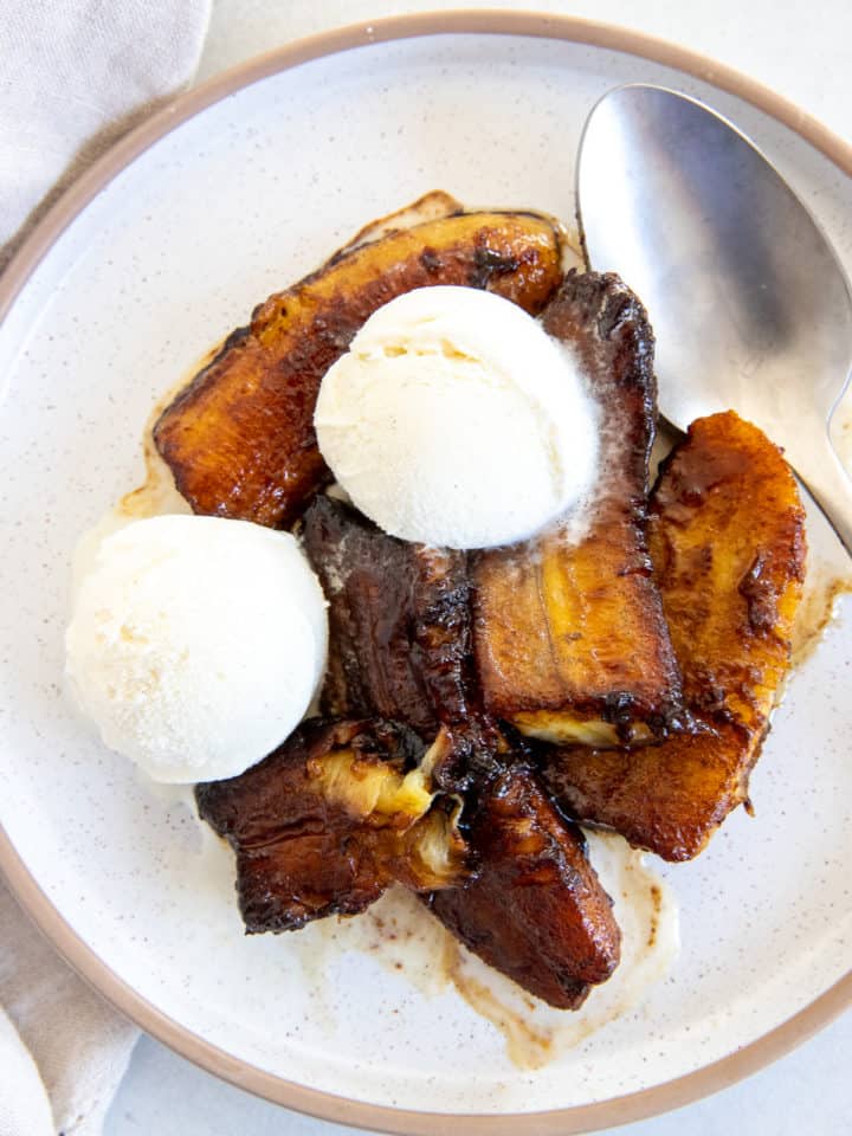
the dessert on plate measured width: 0.14 meters.
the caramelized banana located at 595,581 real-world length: 0.08 meters.
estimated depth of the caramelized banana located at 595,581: 0.27 meters.
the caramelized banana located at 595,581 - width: 0.03 meters.
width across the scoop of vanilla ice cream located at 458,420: 0.05 meters.
